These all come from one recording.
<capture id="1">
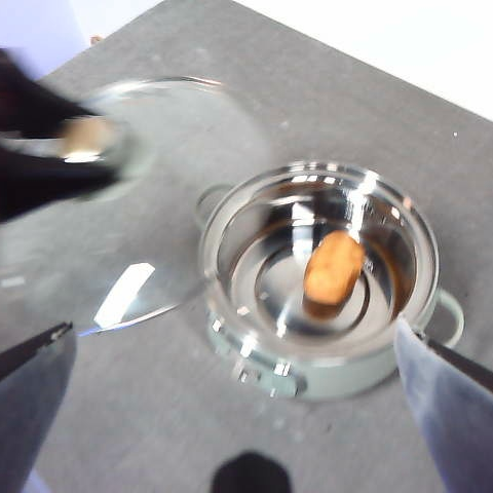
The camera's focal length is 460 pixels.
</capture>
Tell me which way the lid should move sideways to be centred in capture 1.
right
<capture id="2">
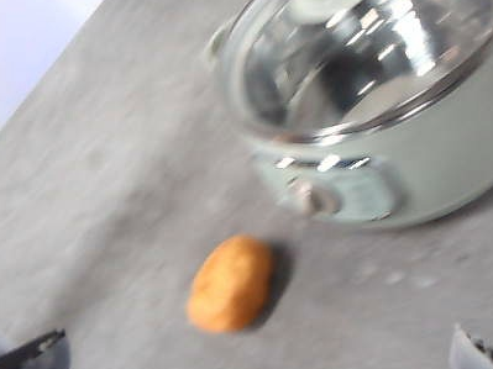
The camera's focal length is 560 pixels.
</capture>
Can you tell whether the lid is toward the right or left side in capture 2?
right
